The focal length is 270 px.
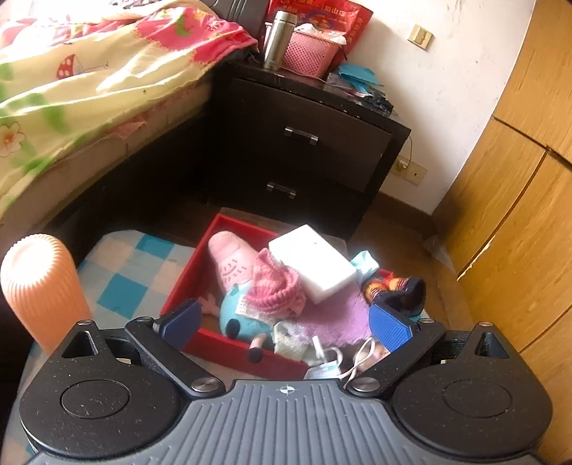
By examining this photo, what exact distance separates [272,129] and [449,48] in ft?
2.71

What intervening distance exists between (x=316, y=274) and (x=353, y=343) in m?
0.09

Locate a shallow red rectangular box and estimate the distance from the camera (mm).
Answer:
[186,276], 289 mm

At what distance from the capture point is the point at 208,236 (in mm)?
342

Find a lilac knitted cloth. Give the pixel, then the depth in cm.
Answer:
(335, 316), 28.6 cm

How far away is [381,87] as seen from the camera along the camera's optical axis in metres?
0.92

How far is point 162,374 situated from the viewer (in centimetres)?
6.4

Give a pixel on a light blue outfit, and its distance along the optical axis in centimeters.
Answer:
(238, 305), 26.9 centimeters

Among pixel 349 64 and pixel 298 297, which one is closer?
pixel 298 297

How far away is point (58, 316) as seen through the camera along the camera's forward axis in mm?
123

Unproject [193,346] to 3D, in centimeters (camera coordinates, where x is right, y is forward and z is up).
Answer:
(-10.1, 26.4, -12.2)

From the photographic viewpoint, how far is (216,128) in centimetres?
72.2

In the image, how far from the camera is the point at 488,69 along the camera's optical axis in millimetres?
745

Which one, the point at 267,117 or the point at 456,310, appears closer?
the point at 267,117

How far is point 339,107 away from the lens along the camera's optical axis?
64.4cm

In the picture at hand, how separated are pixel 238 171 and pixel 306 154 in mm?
213

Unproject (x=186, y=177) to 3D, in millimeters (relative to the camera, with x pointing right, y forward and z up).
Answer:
(-285, 740, 161)

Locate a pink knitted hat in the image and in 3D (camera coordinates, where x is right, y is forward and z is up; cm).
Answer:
(277, 290), at (-0.8, 25.1, -5.4)

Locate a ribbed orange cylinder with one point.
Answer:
(40, 290)

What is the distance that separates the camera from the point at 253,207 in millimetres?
870

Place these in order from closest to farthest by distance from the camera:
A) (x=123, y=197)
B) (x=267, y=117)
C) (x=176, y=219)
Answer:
(x=123, y=197) < (x=267, y=117) < (x=176, y=219)

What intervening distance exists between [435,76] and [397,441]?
119.3 cm

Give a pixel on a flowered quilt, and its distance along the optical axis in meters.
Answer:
[80,79], 0.316 meters
